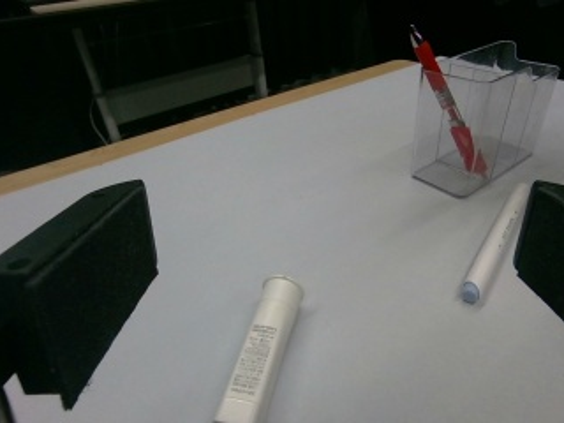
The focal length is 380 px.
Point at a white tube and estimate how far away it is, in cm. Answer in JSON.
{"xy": [256, 393], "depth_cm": 18.3}
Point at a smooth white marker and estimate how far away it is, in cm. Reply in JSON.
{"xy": [482, 272], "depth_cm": 24.6}
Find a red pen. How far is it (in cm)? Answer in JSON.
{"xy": [471, 154], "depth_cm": 30.9}
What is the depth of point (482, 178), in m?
0.338
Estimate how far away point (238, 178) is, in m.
0.391
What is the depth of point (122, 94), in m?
1.659
